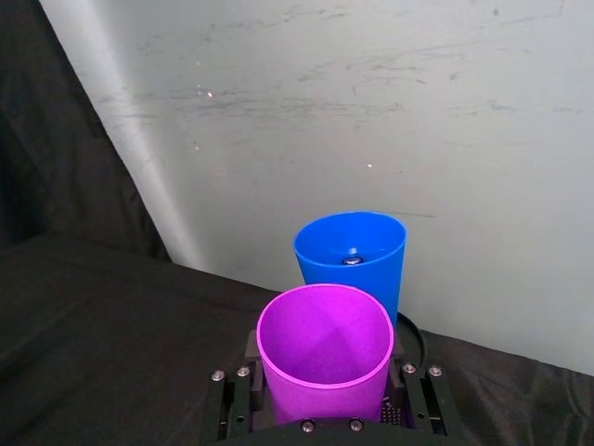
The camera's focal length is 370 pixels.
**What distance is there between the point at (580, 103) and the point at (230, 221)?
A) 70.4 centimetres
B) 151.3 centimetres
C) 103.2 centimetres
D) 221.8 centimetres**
A

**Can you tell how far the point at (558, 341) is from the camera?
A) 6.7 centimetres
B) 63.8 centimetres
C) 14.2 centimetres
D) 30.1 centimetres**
B

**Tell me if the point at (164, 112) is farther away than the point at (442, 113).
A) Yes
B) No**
A

